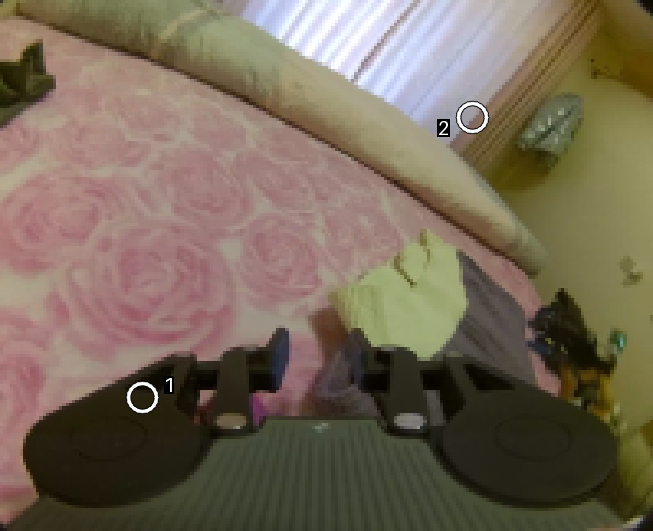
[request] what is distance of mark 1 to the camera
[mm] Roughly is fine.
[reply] Roughly 61 mm.
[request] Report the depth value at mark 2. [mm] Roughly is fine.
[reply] Roughly 1582 mm.
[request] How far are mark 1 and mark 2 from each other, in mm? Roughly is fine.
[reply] Roughly 2053 mm.
